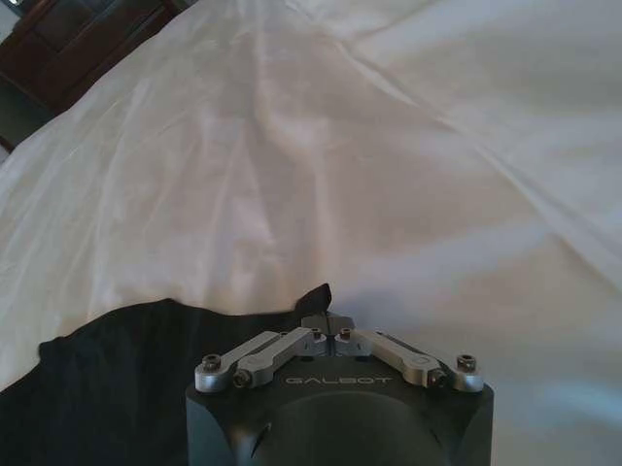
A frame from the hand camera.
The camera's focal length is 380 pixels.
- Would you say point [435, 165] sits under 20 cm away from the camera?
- nope
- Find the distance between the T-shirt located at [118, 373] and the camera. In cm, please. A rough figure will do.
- 32 cm
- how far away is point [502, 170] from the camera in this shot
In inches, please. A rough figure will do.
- 8 in
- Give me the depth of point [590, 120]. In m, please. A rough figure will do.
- 0.17 m
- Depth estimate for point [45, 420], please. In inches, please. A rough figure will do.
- 13 in
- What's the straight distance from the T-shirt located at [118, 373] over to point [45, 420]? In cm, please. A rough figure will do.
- 9 cm
